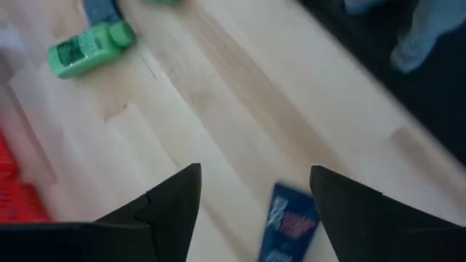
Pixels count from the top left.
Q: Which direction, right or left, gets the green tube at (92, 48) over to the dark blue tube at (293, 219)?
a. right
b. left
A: a
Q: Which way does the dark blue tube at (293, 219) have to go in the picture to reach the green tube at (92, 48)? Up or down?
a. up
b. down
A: a
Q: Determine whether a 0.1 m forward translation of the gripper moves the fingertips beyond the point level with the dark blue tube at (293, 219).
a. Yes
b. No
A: a
